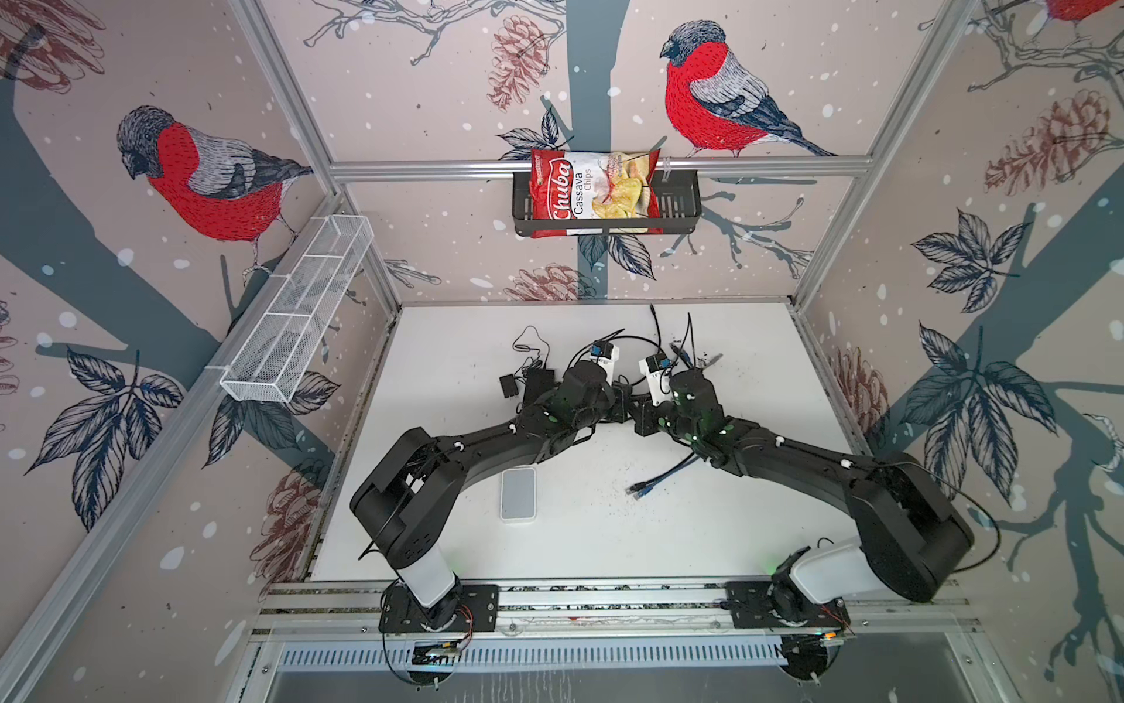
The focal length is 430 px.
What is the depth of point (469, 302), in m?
1.286
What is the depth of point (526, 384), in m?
1.041
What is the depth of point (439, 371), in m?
1.084
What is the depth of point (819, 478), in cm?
51.3
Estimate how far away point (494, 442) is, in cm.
55.1
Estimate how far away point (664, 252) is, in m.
1.187
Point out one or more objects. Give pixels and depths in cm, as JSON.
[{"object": "blue ethernet cable", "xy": [644, 491], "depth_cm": 87.8}, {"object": "thin black power cord", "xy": [531, 325], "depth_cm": 114.3}, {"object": "red cassava chips bag", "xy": [617, 184], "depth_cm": 90.1}, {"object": "black power adapter", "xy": [508, 382], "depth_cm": 105.7}, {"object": "white grey flat device", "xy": [518, 487], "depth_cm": 87.2}]
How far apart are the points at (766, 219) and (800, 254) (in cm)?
17.5
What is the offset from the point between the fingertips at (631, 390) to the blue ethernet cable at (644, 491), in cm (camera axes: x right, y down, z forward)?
2.8, 20.9, 1.0
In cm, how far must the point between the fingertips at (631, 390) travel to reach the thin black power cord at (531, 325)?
38.7
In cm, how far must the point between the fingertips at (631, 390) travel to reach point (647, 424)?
10.4
